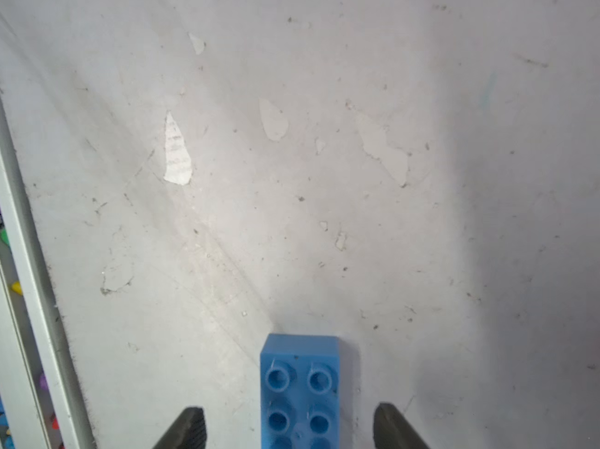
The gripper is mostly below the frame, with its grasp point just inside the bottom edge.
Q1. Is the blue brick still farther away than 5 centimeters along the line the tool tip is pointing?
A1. No

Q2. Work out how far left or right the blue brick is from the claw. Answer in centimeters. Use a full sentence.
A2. The left/right gap between the gripper fingers and the blue brick measures 0.4 centimeters to the right.

